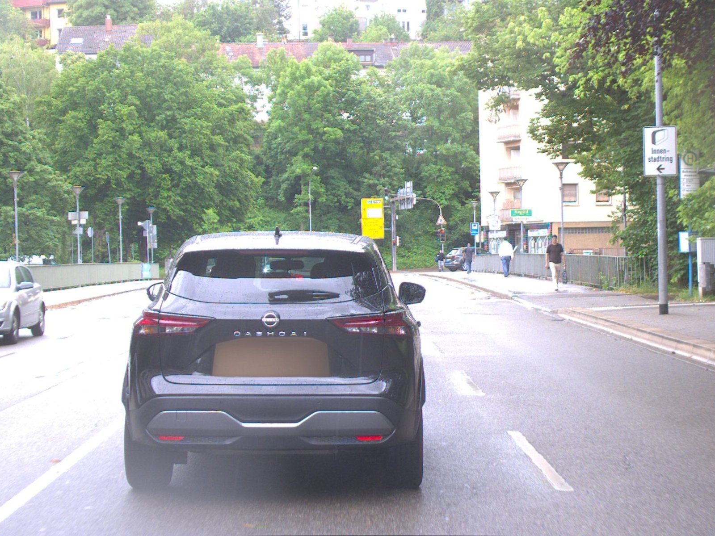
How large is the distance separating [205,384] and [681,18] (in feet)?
47.1

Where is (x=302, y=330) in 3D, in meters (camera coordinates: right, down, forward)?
(-0.30, 0.34, 8.46)

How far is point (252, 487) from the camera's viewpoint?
8919 mm

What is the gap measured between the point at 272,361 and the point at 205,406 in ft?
1.48

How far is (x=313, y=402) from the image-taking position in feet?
27.9

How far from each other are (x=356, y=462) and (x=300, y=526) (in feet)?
1.53

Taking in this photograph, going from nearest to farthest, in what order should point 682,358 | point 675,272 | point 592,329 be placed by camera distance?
point 682,358
point 592,329
point 675,272

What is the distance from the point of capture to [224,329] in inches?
327

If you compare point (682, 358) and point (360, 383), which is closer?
point (360, 383)

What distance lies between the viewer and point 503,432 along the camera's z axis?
491 inches

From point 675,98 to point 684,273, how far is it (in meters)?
6.65

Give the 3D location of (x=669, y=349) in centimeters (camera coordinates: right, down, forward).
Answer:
(450, 116, 2208)

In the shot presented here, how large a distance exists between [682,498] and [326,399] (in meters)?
2.31

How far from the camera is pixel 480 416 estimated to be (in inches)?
535

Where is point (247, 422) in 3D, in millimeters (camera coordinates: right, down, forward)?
(-606, 850, 8462)

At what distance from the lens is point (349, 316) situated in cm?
840

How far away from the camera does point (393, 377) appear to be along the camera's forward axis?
8.52 meters

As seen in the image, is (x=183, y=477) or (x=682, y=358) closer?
(x=183, y=477)

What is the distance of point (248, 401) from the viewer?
8.51 metres

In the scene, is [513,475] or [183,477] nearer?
[183,477]

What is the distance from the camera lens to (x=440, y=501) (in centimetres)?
912

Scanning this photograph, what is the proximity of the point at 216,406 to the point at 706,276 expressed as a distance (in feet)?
91.6

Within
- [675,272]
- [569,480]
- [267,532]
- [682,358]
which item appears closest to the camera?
[267,532]
